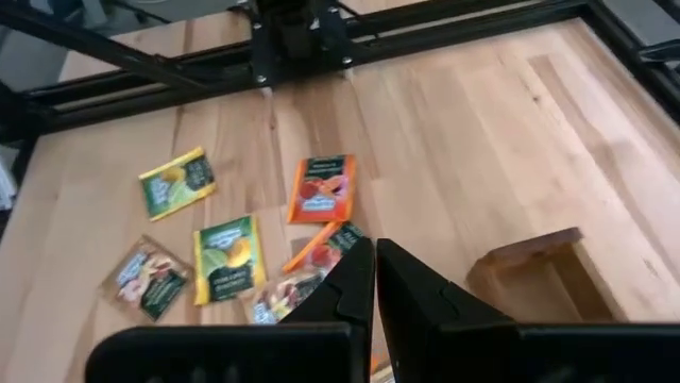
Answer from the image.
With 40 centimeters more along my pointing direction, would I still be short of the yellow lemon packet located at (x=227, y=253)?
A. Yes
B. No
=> B.
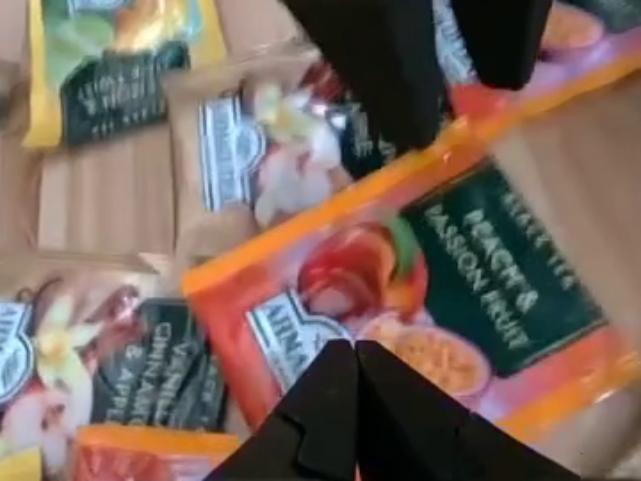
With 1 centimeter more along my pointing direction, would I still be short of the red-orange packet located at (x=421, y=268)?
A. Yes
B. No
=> A.
